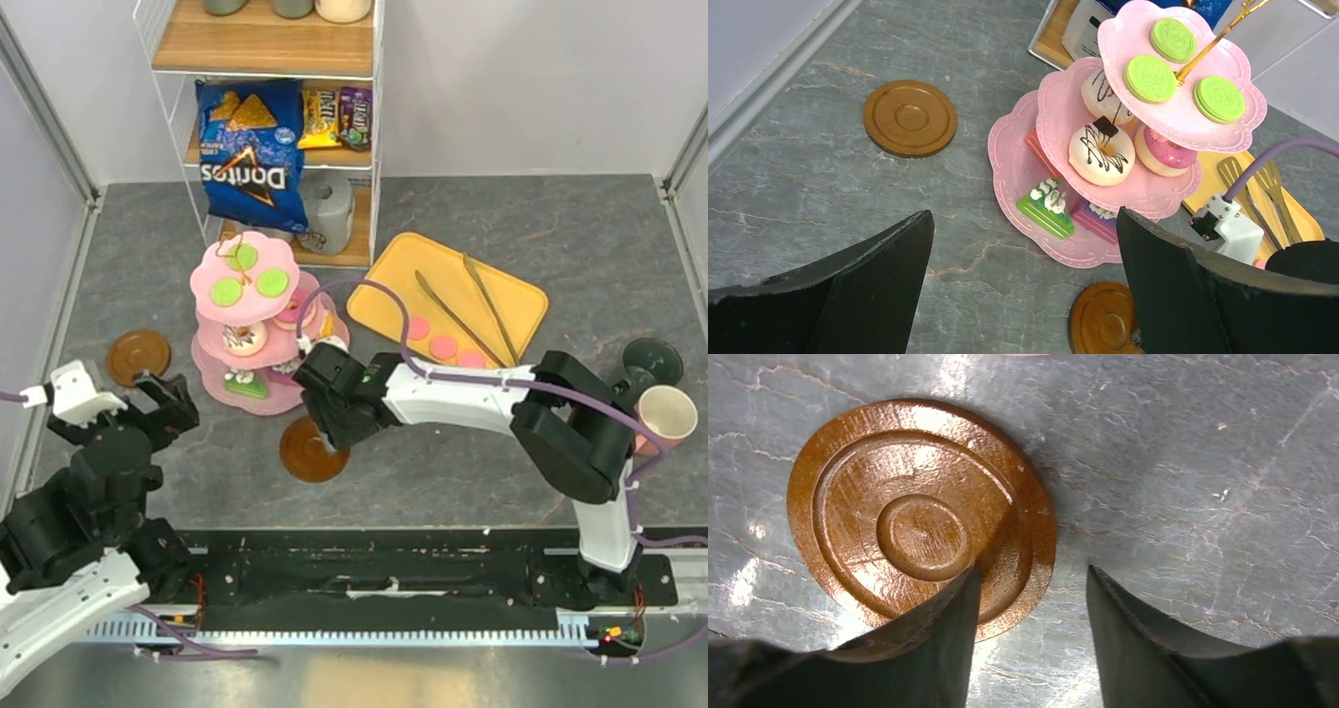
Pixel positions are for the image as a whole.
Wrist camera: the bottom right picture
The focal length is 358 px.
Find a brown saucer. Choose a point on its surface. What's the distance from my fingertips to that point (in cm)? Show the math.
Where the fingertips would meet: at (1033, 575), depth: about 14.9 cm
Brown saucer: at (921, 533), depth: about 14.8 cm
Ahead = object depth - fingertip depth = 14.8 - 14.9 = -0.1 cm
Right of the fingertips: about -4.7 cm
Down from the fingertips: about -1.8 cm
Straight-line distance = sqrt(ahead^2 + right^2 + down^2) = sqrt((-0.1)^2 + (-4.7)^2 + (-1.8)^2) = 5.0 cm
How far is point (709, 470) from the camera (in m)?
0.15
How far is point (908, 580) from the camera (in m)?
0.16
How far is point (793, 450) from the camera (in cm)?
14.2
